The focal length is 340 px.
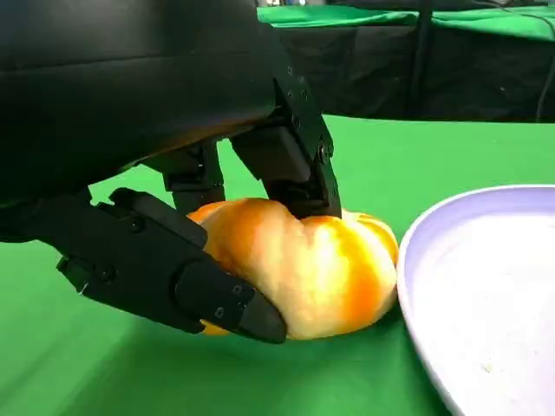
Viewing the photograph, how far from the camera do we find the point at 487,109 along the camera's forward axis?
2.277ft

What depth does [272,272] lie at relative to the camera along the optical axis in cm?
11.6

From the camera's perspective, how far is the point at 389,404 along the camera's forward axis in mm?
121

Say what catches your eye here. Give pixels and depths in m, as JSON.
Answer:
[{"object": "bread roll", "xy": [303, 264], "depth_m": 0.126}]

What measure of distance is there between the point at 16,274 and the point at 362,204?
22.3 cm

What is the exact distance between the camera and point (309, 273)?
12.6 cm

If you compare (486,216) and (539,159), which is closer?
(486,216)

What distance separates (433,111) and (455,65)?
9.8cm

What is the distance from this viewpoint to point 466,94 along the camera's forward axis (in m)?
0.70

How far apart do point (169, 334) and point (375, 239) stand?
0.10m

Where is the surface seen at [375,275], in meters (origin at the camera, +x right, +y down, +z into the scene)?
(0.038, 0.027, 0.137)

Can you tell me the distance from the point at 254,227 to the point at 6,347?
130mm

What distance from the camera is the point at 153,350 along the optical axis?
0.15m

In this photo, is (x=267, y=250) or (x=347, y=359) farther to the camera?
(x=347, y=359)

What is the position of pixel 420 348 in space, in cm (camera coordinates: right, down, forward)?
(4.8, 4.9, 11.8)

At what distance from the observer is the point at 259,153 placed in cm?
12.2

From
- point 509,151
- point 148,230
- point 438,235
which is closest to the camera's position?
point 148,230

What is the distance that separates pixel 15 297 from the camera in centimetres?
17.9
